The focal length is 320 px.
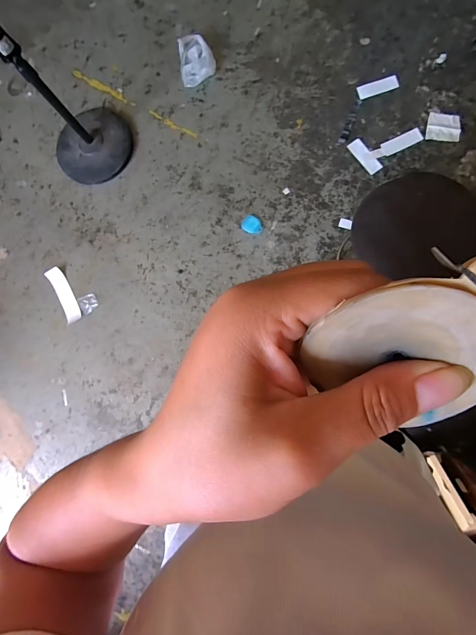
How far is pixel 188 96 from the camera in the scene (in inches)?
55.78

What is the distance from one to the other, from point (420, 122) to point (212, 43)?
3.192 ft

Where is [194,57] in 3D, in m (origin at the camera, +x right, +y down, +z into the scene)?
(-0.194, -1.150, 1.406)

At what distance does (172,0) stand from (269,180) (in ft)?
3.172

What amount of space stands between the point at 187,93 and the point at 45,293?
3.579ft

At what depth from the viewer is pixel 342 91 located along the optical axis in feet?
4.344

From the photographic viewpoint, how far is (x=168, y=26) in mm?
1456

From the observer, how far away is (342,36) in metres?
1.368

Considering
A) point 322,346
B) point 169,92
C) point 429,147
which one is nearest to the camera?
point 322,346

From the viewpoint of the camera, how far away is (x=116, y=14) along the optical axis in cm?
146.9

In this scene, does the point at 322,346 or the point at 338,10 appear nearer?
the point at 322,346

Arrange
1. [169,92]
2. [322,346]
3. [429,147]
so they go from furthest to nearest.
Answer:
[169,92] → [429,147] → [322,346]

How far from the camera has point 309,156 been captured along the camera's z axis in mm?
1345

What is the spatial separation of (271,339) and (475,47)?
1.850 meters

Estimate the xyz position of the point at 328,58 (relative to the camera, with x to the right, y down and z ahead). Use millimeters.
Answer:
(389, -1116, 1373)

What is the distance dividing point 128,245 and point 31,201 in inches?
20.32

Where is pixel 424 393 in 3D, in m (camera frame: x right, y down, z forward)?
(0.058, 0.024, 0.099)

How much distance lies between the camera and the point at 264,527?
0.667ft

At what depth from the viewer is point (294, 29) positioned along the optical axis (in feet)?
4.617

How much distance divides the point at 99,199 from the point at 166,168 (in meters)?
0.330

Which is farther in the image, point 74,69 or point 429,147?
point 74,69

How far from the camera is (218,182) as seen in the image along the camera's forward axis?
4.557 feet
